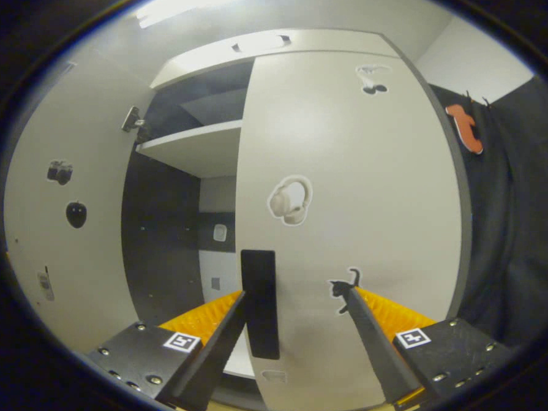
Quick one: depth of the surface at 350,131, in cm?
Around 18.8 cm.
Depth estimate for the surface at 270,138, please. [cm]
Around 20.3 cm.
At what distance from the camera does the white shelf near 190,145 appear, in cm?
Around 31.0 cm.
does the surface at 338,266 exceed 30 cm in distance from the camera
No.
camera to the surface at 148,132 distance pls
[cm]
Around 30.5 cm.
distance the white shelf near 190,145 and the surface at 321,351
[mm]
Around 398 mm.
